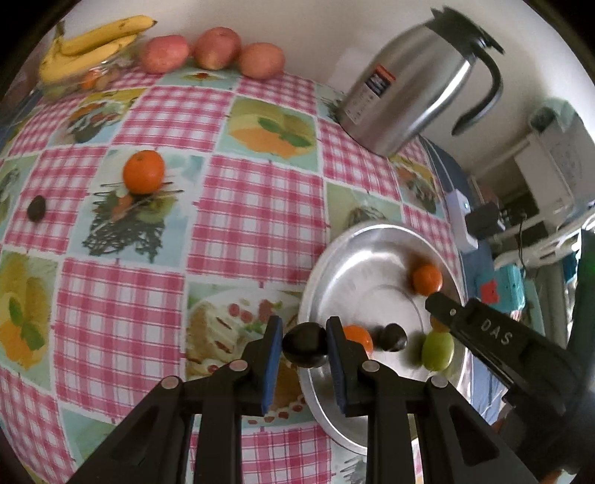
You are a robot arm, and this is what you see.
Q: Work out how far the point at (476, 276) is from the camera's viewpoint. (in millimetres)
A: It's about 338 mm away.
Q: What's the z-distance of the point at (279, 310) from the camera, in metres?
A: Roughly 0.182 m from the viewpoint.
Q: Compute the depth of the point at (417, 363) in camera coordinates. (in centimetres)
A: It's 22.2 cm away.
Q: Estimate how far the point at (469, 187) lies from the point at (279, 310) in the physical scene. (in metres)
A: roughly 0.606 m
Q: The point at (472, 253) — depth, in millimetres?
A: Roughly 354 mm from the viewpoint.
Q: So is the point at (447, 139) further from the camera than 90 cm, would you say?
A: no
